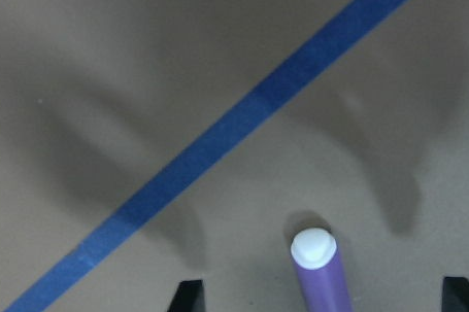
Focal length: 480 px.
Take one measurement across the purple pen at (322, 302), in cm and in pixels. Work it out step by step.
Real size ≈ 1.5 cm
Opposite edges: (307, 307), (348, 296)
Size in the image = √((348 - 307)² + (307 - 296)²) = 42 px
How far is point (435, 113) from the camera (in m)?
0.14
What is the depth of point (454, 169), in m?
0.15
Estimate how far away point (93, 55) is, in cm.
12.9
